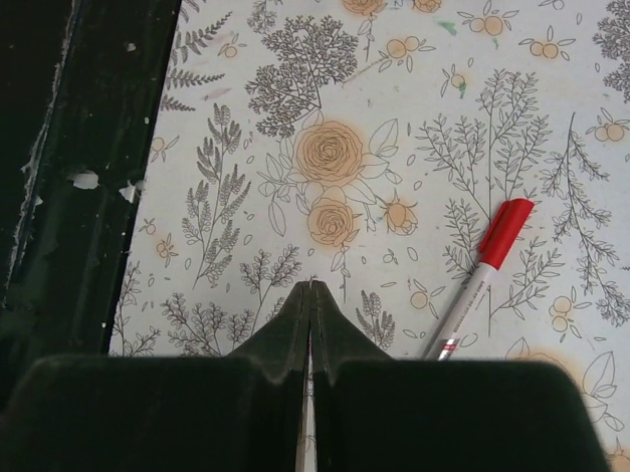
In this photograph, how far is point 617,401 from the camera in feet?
0.66

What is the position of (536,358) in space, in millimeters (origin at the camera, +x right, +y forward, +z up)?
(117, 207, -65)

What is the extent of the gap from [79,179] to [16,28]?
4.44 inches

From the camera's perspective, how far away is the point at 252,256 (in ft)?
0.73

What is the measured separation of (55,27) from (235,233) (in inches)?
7.19

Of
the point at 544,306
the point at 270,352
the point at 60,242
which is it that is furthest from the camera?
the point at 60,242

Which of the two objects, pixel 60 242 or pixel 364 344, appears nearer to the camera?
pixel 364 344

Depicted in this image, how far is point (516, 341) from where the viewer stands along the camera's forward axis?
209 millimetres

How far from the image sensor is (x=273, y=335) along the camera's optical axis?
0.09 meters

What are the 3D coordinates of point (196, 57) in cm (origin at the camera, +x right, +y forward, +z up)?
(-7.4, 24.5, 11.1)

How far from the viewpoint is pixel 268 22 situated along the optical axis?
24.7 centimetres

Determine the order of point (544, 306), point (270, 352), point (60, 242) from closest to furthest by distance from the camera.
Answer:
point (270, 352) < point (544, 306) < point (60, 242)

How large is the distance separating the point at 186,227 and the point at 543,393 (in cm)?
21.8

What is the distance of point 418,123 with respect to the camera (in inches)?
9.11

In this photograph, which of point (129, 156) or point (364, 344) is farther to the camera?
point (129, 156)

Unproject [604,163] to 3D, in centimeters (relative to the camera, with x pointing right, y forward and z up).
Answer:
(16.4, 22.2, 4.1)

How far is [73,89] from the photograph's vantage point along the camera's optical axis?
0.25m

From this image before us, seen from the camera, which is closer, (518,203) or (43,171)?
(518,203)

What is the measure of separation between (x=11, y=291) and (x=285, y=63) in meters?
0.21

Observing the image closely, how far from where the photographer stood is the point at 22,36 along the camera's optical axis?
9.98 inches

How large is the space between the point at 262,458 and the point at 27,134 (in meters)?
0.28

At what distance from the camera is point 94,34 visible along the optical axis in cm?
25.4

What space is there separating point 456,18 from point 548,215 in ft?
0.43
